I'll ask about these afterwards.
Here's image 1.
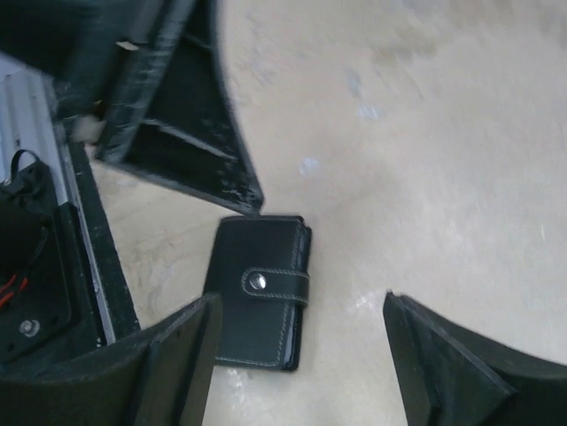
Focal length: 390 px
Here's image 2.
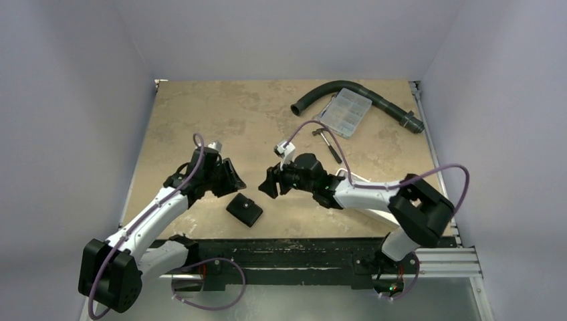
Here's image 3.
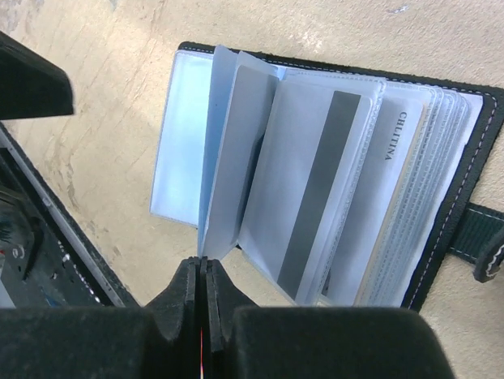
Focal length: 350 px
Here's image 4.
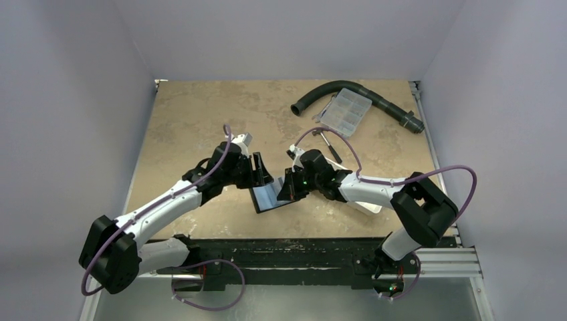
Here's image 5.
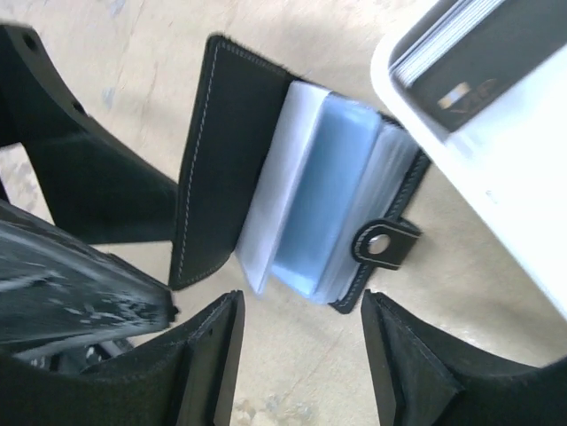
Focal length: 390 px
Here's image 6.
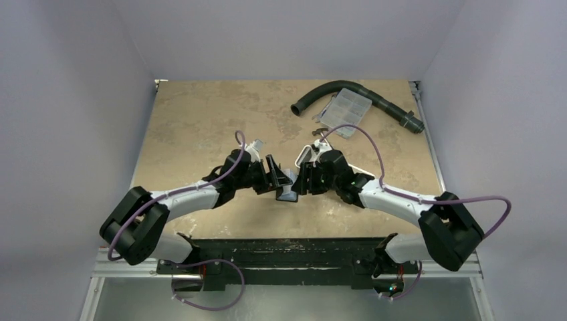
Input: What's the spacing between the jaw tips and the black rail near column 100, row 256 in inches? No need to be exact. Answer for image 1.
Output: 11 in.
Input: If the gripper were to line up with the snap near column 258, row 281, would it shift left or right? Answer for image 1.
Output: Left.
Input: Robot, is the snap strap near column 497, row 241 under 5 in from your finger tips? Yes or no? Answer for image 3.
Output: Yes.
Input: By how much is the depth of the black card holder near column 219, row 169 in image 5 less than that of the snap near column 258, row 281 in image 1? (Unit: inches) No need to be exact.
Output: 4 in.
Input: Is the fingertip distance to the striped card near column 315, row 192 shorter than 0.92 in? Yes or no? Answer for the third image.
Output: No.
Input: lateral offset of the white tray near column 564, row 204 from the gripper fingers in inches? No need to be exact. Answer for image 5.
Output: Right: 4 in.
